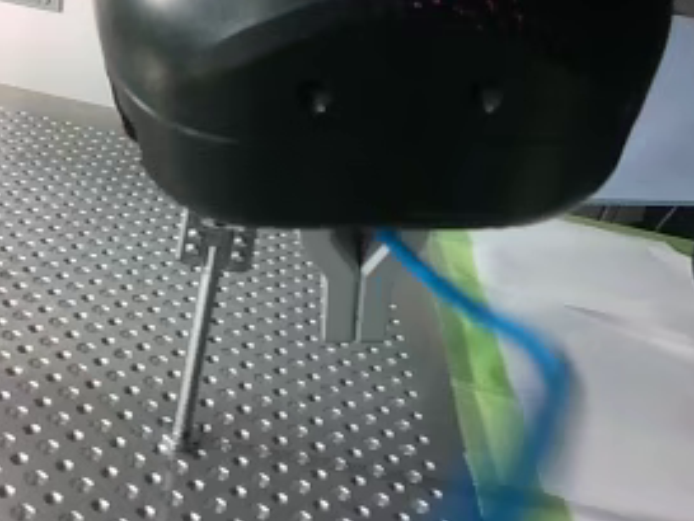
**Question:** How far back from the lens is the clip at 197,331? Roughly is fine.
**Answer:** I'd estimate 35cm.

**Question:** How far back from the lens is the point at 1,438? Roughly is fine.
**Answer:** I'd estimate 35cm.

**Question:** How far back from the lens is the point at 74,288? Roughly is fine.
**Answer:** I'd estimate 47cm.

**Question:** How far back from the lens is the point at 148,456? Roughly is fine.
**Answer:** I'd estimate 36cm.

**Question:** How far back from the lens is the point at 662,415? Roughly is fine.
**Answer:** I'd estimate 53cm.

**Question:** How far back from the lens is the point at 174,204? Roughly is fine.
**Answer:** I'd estimate 61cm.

